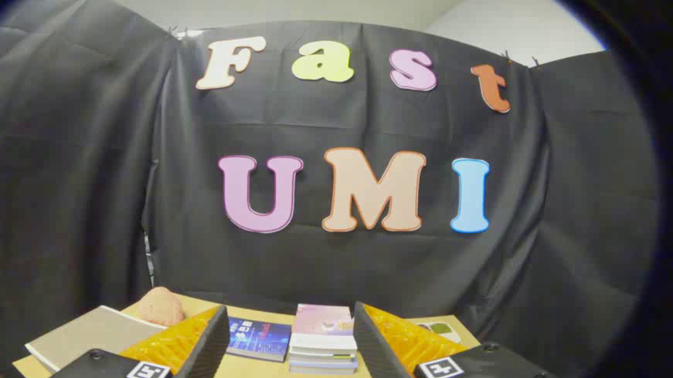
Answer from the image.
(1) Estimate the camera's range to point (300,316). Use centimeters. Roughly is fine.
Solution: Point (300,316) sits about 60 centimeters away.
(2) What's the range from the camera to point (144,232) in centimeters? Roughly is fine.
Solution: Around 84 centimeters.
(3) the depth at point (304,49) in centimeters? Roughly is fine.
Solution: Approximately 91 centimeters.
(4) Estimate depth: point (152,359). Use centimeters. Roughly is fine.
Solution: The depth is 5 centimeters.
(5) So how far away from us is point (483,282) in this picture in centimeters? Roughly is fine.
Solution: 84 centimeters from the camera.
